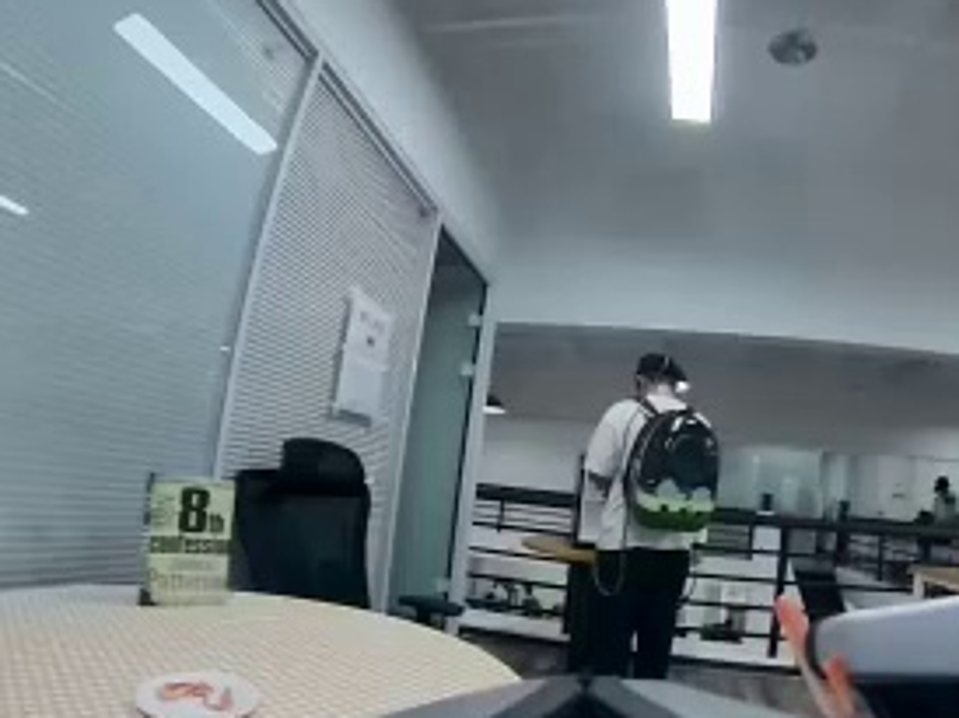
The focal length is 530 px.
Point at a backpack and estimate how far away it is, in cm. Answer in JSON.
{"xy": [677, 450], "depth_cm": 191.7}
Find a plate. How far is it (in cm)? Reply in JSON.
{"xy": [187, 698], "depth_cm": 52.5}
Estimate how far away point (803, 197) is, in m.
3.146
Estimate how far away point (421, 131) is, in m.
2.271
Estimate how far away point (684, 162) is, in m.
3.264
